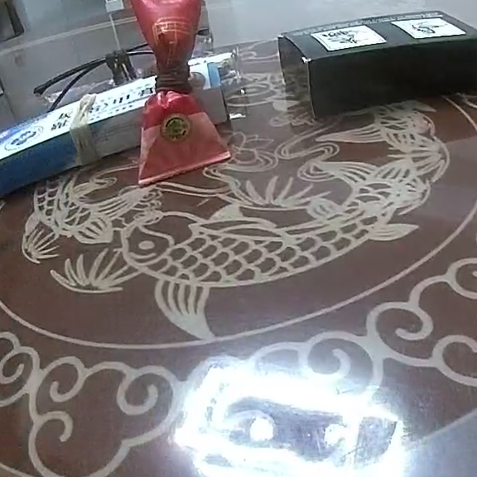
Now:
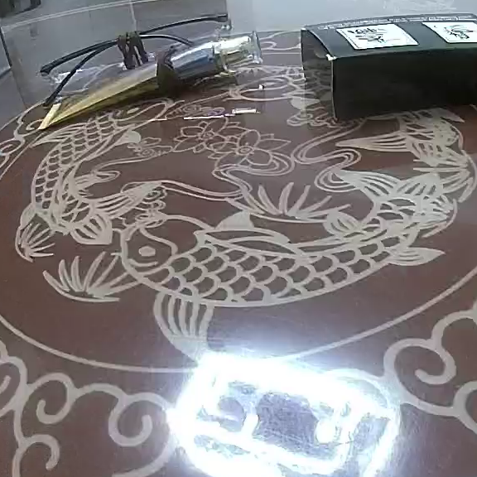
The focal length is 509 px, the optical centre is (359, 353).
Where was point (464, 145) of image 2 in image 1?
[436, 132]
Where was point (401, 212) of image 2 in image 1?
[378, 194]
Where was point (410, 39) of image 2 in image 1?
[379, 38]
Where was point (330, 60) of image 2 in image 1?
[305, 62]
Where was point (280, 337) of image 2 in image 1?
[271, 309]
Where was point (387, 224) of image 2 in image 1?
[365, 205]
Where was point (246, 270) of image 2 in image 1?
[237, 254]
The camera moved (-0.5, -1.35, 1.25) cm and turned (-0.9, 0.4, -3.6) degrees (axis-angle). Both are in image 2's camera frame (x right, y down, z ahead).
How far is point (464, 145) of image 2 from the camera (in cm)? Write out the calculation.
Match in image 1: (436, 132)
Lens distortion: too large to triangulate
Depth by eye ≈ 20.7 cm
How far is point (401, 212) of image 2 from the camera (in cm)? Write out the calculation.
Match in image 1: (378, 194)
Lens distortion: too large to triangulate
Depth by eye ≈ 17.8 cm
